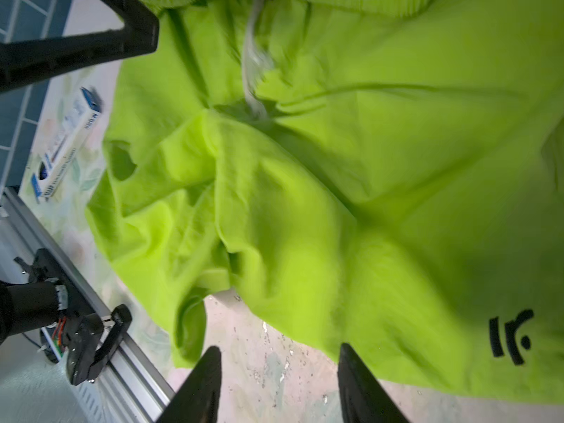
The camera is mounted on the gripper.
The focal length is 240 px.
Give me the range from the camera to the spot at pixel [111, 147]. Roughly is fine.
~26 centimeters
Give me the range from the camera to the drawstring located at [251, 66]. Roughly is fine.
~23 centimeters
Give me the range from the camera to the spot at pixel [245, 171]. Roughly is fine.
~15 centimeters
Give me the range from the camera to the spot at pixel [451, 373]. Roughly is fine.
~15 centimeters
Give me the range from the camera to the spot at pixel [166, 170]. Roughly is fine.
~23 centimeters
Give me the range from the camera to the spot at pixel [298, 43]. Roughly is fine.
~21 centimeters
